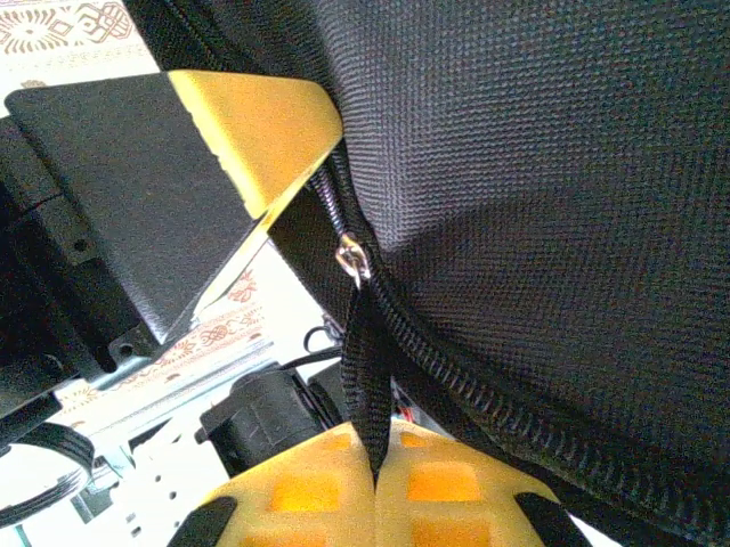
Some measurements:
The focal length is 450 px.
1. Tell me how far into the scene the point at (261, 100) sits, measured from the camera.
1. 19 cm
2. 10 cm
2
2. Tell me how far into the scene the point at (558, 416) sits, measured from the camera.
1. 24 cm
2. 7 cm
3. 13 cm
2
3. Tell me how far into the scene the point at (564, 520) sits, measured from the camera.
1. 8 cm
2. 6 cm
2
4. Tell me how far into the scene the point at (309, 241) sits, measured from the camera.
1. 13 cm
2. 5 cm
3. 9 cm
4. 6 cm
1
